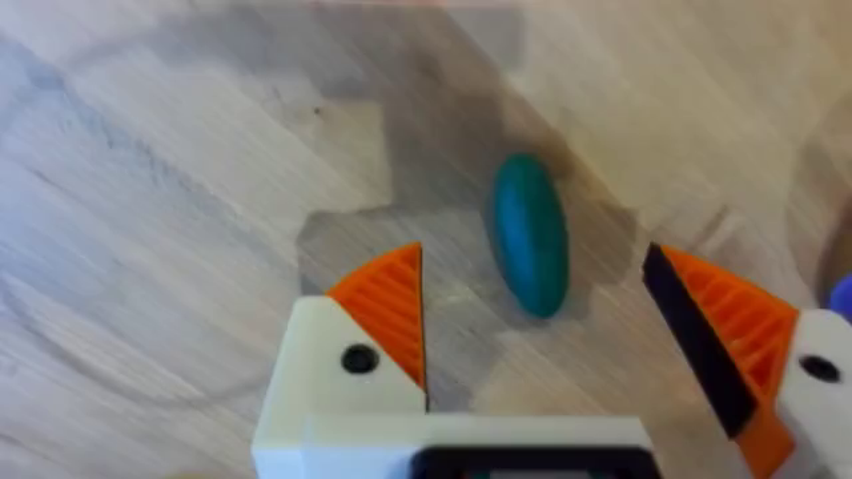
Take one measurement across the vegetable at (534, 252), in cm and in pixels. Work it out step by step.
True span: about 8.3 cm
Endpoints: (504, 162), (554, 312)
Span in the image = sqrt((554 - 504)^2 + (312 - 162)^2) = 158 px
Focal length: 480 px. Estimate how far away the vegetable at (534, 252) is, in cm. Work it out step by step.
Distance = focal length * true span / span in the image = 480 * 8.3 / 158 = 25.2 cm
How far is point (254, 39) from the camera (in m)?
0.217
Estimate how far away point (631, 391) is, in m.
0.307
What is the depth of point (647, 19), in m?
0.244
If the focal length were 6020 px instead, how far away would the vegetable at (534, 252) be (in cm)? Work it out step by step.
Distance = focal length * true span / span in the image = 6020 * 8.3 / 158 = 316.2 cm
